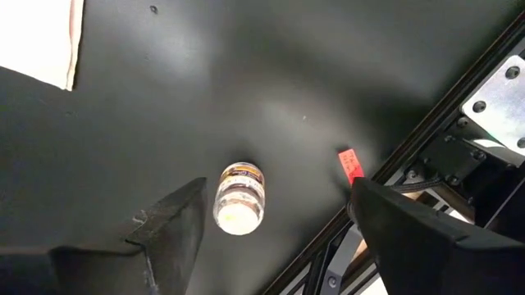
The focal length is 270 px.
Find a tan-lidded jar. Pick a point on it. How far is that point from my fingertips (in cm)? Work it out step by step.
Where the fingertips would meet: at (287, 190), depth ~ 10.9 cm
Tan-lidded jar: at (239, 197), depth ~ 19.8 cm
Ahead = object depth - fingertip depth = 19.8 - 10.9 = 8.9 cm
Right of the fingertips ~ -2.7 cm
Down from the fingertips ~ 2.0 cm
Straight-line distance = sqrt(ahead**2 + right**2 + down**2) = sqrt(8.9**2 + (-2.7)**2 + 2.0**2) = 9.5 cm
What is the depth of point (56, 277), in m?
0.035
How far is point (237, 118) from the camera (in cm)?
22.5
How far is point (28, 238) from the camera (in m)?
0.278
